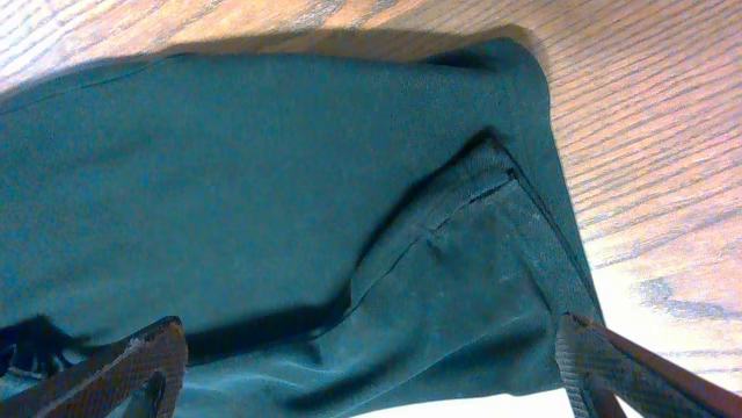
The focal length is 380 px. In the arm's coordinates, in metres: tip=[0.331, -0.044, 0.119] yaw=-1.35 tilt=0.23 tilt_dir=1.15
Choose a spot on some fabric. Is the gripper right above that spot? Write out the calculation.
Fabric: at (310, 202)
Where the gripper would land: (410, 206)
Error right in the picture ≈ -0.061 m
Error up in the picture ≈ -0.003 m
Picture right, in the arm's axes = (cos(yaw), sin(yaw)) = (cos(-1.35), sin(-1.35)) = (0.219, -0.976)
Picture up, in the arm's axes = (-sin(yaw), cos(yaw)) = (0.976, 0.219)
Move = error right * picture right + error up * picture up = -0.061 * (0.219, -0.976) + (-0.003) * (0.976, 0.219) = (-0.016, 0.059) m
New position = tip + move = (0.331, -0.044) + (-0.016, 0.059) = (0.315, 0.015) m
Distance to move = sqrt((-0.016)^2 + 0.059^2) = 0.061 m
Lined up (within 0.02 m)? 0.061 >= 0.02, so no
